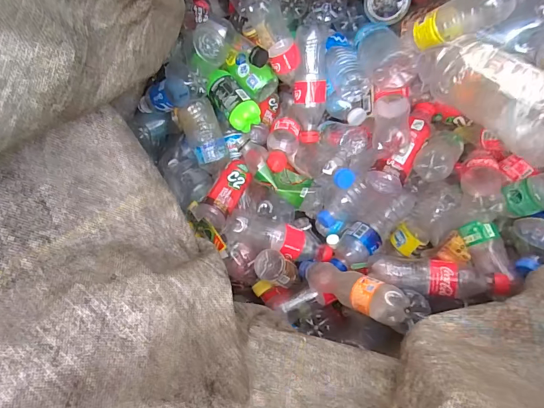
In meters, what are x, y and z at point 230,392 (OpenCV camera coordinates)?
(-0.047, 0.211, 0.431)

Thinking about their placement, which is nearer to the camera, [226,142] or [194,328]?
[194,328]

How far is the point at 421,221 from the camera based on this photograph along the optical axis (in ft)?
2.25

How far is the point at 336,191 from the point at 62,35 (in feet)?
1.57

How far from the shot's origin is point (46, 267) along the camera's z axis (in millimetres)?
382

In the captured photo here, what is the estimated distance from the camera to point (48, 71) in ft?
1.03

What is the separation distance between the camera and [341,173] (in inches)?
24.81

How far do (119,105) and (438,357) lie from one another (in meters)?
0.59

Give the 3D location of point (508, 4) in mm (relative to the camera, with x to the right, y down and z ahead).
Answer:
(305, -260, 533)

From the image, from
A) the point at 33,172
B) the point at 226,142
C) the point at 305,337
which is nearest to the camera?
the point at 33,172

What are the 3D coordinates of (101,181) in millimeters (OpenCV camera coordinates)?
(-204, -26, 443)

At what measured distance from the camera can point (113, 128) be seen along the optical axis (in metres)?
0.44

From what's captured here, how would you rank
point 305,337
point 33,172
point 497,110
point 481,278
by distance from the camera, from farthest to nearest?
point 481,278 → point 305,337 → point 497,110 → point 33,172

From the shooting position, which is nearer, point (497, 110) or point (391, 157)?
point (497, 110)

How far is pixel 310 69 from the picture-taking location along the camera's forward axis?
66.6cm

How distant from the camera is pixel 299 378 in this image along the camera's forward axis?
1.573ft

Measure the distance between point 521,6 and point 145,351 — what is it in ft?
2.37

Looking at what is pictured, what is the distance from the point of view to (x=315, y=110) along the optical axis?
0.68 meters

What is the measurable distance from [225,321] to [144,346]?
0.09 metres

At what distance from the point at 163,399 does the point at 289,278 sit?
0.28 m

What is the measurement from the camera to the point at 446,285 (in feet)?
1.94

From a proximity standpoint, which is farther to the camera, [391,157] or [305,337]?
[391,157]

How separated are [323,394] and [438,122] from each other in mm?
542
